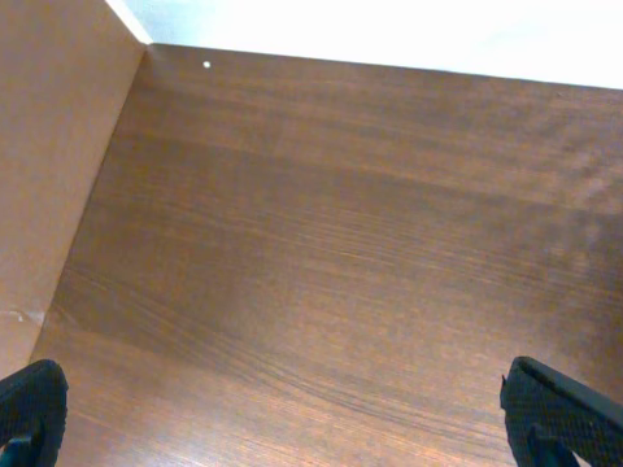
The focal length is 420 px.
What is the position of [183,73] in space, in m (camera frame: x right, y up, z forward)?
(-0.187, 0.234, 0.610)

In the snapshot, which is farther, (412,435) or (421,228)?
(421,228)

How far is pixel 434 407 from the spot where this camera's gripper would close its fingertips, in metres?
0.398

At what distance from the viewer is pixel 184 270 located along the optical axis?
20.88 inches

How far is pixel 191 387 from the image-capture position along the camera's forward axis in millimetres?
491

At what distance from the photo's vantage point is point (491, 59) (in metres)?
0.495

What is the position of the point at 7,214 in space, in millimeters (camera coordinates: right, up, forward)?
(-350, 22, 471)

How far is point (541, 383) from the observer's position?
8.4 cm

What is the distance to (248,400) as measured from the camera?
476mm

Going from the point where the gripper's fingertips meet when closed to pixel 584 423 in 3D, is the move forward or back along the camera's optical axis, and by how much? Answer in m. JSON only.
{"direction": "back", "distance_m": 0.027}

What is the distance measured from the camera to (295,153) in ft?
1.784

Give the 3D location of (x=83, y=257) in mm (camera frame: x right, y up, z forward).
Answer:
(-309, -33, 562)

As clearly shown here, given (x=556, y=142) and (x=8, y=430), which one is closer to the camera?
(x=8, y=430)

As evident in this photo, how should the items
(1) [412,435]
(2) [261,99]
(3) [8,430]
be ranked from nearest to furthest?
(3) [8,430], (1) [412,435], (2) [261,99]

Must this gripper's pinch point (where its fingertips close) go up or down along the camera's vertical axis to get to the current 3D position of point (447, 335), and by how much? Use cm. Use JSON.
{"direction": "down", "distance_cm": 7.6}

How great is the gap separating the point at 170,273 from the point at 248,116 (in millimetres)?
233

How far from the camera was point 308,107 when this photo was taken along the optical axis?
55.7cm

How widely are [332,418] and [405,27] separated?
0.443 metres

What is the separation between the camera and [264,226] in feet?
1.725

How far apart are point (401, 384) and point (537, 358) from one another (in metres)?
0.141

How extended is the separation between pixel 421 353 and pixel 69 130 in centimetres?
50.9

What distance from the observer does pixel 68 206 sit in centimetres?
55.5

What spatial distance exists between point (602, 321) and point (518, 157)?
0.195 metres

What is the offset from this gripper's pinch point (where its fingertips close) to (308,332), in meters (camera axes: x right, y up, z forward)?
(-0.001, -0.080, 0.388)

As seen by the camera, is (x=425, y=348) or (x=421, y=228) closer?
(x=425, y=348)

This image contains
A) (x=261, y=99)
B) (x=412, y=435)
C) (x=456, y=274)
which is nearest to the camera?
(x=412, y=435)

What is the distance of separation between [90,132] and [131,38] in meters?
0.159
